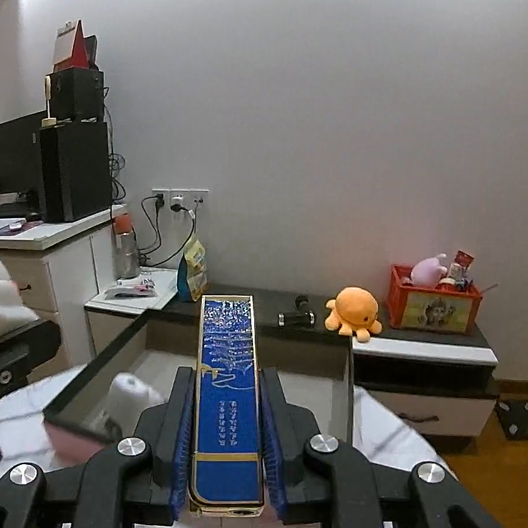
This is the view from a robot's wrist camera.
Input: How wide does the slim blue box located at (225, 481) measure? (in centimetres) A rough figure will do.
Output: roughly 2 centimetres
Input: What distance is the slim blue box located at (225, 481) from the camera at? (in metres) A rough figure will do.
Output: roughly 0.08 metres
